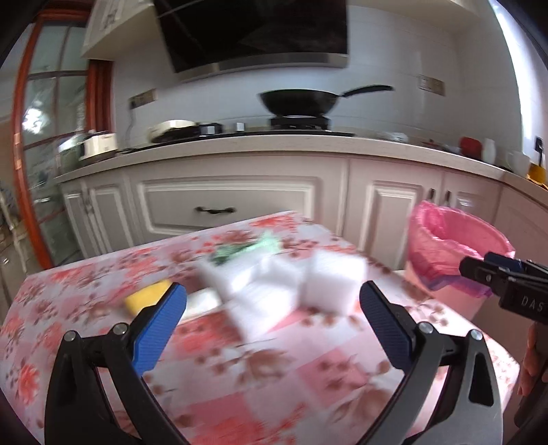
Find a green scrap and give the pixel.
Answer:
(261, 243)

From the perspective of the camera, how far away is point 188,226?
2.161ft

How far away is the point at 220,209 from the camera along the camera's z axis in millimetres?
607

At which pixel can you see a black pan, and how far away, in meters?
[298, 101], 0.599 meters

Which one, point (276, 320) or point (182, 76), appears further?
point (182, 76)

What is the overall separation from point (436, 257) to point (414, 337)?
0.914 ft

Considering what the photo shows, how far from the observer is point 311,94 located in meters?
0.57

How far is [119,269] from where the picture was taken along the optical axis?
0.32 m

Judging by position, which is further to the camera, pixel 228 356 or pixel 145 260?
pixel 145 260

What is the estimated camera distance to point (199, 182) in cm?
58.6

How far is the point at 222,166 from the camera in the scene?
545 mm

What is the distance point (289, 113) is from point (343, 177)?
32.9 cm

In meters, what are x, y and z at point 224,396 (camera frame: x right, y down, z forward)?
(-0.046, 0.160, 0.146)

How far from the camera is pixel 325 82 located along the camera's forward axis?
0.84 metres

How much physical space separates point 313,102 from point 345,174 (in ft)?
0.98

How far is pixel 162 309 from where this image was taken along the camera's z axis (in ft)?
0.27

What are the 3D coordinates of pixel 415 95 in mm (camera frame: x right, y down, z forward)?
(743, -674, 754)

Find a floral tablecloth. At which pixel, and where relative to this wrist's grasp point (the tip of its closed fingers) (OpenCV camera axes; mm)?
(267, 376), offset (-5, 114, 37)

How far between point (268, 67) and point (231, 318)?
109.8cm

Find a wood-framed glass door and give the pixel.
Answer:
(37, 143)

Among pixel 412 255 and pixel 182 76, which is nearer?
pixel 412 255

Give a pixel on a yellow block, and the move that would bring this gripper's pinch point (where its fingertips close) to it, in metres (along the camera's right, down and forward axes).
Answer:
(147, 295), offset (-0.153, 0.051, 0.084)
